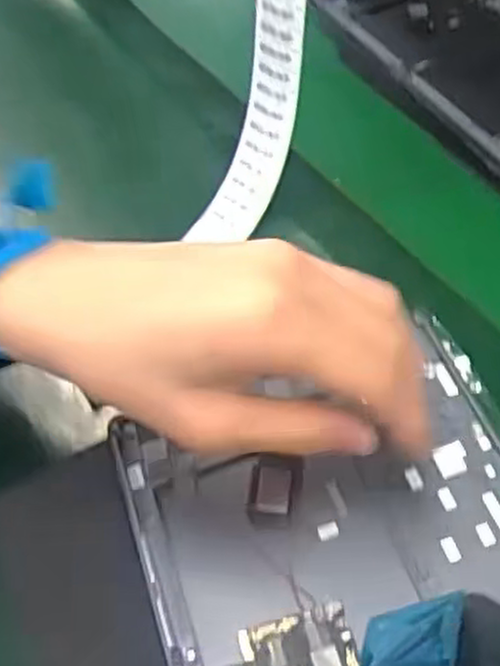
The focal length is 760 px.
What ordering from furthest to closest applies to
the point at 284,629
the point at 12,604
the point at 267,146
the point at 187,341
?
the point at 267,146
the point at 12,604
the point at 284,629
the point at 187,341

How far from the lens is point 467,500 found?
0.333 meters

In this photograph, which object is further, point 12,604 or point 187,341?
point 12,604

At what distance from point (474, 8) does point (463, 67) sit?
8.0 centimetres

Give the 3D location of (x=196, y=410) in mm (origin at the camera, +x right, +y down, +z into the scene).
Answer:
(-18, 27, 267)

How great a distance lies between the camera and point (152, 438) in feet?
1.207

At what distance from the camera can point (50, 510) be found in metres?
0.359

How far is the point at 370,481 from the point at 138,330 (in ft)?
0.478

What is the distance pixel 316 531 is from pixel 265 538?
23 mm

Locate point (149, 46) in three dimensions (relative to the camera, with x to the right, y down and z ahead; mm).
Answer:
(-80, -230, 616)

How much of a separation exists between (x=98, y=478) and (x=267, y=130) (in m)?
0.229

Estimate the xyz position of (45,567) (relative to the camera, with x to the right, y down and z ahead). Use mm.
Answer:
(-92, 106, 352)

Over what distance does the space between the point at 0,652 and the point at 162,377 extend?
166 mm

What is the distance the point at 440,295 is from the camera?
42.8cm

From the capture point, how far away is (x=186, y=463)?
14.16 inches

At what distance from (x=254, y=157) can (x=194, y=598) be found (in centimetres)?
26.6

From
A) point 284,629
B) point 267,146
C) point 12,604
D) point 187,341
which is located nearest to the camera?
point 187,341

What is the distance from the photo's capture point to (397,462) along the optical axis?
350 mm

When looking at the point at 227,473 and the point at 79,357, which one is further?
the point at 227,473

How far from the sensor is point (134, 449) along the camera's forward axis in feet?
1.203

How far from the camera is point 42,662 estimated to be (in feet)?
1.100

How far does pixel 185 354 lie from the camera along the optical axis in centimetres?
25.5

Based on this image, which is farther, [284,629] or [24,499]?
[24,499]
